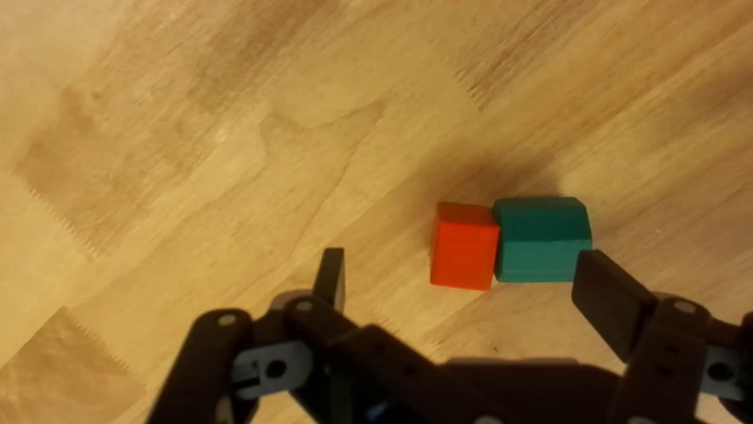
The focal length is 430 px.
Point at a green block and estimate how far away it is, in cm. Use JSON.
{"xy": [545, 225], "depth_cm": 19.0}
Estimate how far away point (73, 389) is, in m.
0.289
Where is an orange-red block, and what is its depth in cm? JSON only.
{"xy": [466, 227], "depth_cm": 19.1}
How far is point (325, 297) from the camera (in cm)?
12.4
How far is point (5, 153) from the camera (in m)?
0.242
